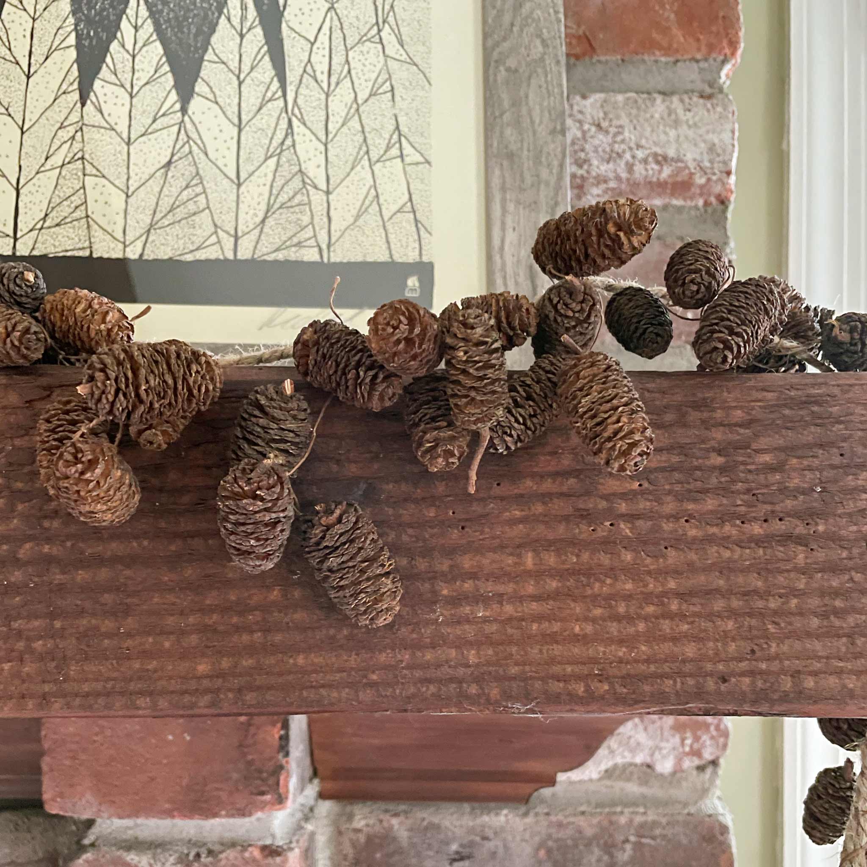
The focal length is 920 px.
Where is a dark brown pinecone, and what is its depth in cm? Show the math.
Pixel: (151, 382)
Edge pixels: (78, 387), (222, 378)
Size in pixels = sqrt((222 - 78)^2 + (387 - 378)^2) = 144 px
Actual size: about 4.1 cm
Distance = focal length * actual size / size in pixels = 920 * 4.1 / 144 = 26.2 cm
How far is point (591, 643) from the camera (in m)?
0.29
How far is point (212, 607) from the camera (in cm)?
29.5
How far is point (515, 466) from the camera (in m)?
0.30
